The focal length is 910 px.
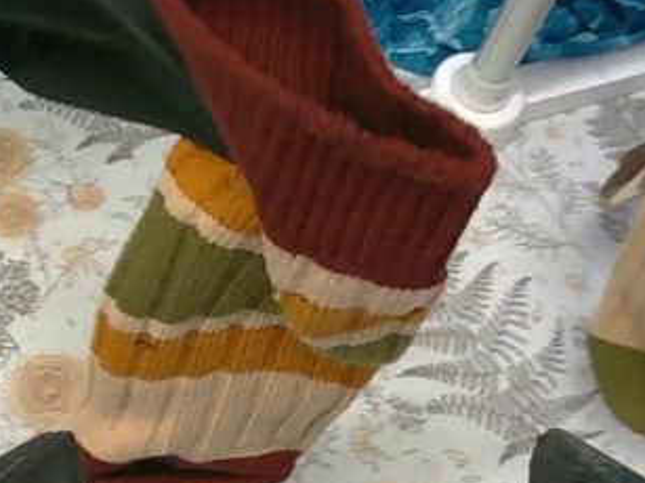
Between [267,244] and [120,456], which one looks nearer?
[267,244]

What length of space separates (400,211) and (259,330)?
2.82 inches

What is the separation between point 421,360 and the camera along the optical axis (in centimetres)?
47.6

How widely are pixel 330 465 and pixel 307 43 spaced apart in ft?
1.01

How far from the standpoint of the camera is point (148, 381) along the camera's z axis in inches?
8.71

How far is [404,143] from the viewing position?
146mm

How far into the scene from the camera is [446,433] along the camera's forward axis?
0.46 meters

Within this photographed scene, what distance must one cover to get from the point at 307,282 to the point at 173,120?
0.04 metres

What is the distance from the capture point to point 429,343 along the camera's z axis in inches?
19.04

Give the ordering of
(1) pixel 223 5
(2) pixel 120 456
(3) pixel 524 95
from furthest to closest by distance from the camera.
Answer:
1. (3) pixel 524 95
2. (2) pixel 120 456
3. (1) pixel 223 5

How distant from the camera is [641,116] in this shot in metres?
0.60

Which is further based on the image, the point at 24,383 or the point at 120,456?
the point at 24,383

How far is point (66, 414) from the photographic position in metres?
0.43

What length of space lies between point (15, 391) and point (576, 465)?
36.4 centimetres

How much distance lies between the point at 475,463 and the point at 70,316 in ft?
0.72

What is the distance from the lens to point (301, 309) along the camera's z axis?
0.593 feet

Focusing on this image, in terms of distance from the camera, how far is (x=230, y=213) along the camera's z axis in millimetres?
189

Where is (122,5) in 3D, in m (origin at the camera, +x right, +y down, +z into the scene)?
(-0.037, -0.043, 0.172)

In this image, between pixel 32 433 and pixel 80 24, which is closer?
pixel 80 24

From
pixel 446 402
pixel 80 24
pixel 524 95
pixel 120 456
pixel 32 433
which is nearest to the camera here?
pixel 80 24

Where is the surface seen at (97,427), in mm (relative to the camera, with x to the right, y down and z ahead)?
(-60, 49, 236)

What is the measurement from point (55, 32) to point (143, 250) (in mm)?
49

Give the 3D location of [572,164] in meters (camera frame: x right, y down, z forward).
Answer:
(0.153, -0.046, 0.567)
